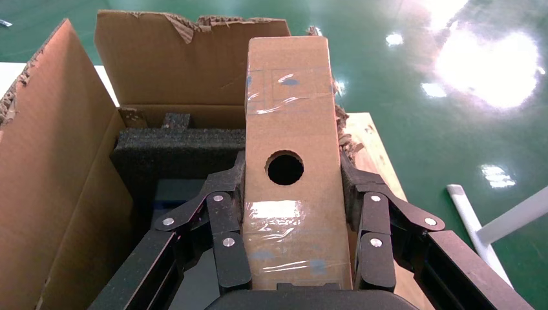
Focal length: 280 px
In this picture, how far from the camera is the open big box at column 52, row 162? Approx. 285 mm.
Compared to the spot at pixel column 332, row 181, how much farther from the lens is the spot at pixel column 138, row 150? Approx. 253 mm.
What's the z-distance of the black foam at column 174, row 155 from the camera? Approx. 409 mm.
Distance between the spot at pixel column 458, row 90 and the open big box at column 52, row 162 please Approx. 2021 mm.
